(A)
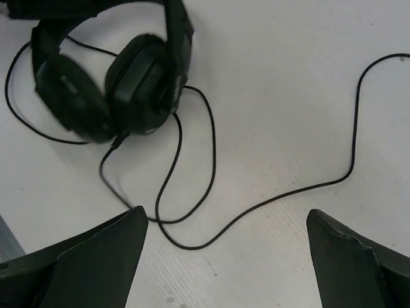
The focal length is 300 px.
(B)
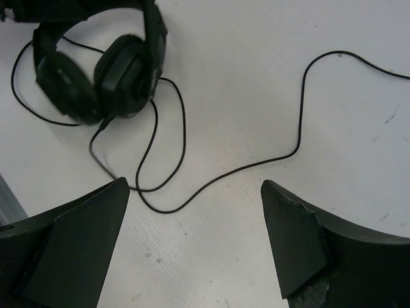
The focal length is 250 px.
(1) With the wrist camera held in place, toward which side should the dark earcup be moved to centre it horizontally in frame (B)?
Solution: right
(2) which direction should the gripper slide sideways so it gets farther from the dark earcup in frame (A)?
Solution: right
